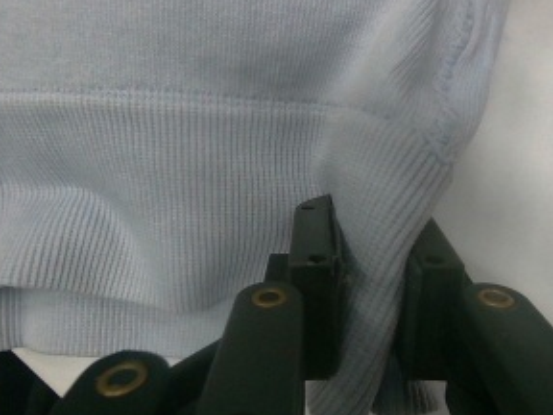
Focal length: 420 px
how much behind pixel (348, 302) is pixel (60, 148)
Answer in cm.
3.0 centimetres
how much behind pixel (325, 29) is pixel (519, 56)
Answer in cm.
4.1 centimetres
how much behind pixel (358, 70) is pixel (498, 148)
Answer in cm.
3.3 centimetres
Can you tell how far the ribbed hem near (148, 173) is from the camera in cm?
10.4 centimetres
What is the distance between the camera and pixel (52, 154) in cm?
11.2 centimetres
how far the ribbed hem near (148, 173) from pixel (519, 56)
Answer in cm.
13.0 centimetres
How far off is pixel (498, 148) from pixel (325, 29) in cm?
7.1 centimetres
